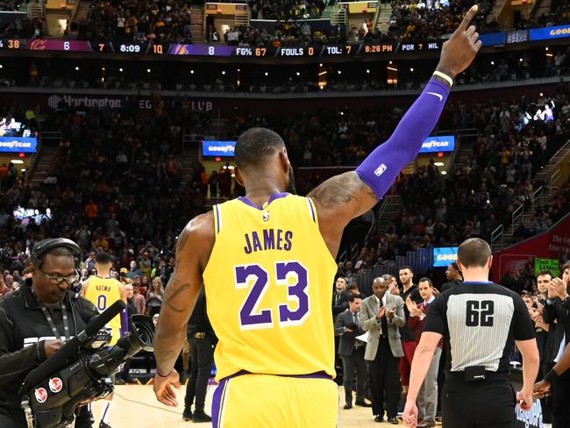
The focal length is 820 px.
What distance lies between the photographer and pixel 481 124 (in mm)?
31859

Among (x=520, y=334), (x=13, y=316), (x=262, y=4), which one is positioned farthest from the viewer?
(x=262, y=4)

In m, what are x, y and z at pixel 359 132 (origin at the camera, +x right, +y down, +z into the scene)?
(3.12, -3.37, 34.25)

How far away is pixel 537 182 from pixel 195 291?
2515 centimetres

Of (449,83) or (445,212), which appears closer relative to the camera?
(449,83)

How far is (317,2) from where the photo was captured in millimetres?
41594

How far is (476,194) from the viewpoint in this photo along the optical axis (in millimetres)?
26281

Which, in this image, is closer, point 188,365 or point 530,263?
point 188,365

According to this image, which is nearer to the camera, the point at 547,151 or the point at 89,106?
the point at 547,151

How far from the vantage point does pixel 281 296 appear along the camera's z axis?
302 cm

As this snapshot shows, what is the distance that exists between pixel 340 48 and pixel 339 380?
23.3 m

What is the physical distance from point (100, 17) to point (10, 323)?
3567cm

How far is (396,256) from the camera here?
23.4 metres

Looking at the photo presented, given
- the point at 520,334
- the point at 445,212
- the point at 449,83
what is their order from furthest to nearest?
the point at 445,212 > the point at 520,334 > the point at 449,83

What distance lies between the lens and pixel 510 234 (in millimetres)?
24375

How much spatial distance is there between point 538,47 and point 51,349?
34.1 metres

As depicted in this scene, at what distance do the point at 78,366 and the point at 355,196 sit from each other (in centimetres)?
174

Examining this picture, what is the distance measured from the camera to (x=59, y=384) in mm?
3992

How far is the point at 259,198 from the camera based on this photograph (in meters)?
3.17

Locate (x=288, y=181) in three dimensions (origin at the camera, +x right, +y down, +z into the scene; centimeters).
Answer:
(2, -13, 337)

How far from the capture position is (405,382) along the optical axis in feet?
37.5

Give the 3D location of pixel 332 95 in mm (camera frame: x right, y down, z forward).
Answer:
(2142, -5326, 36938)

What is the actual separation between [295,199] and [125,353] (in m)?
1.39
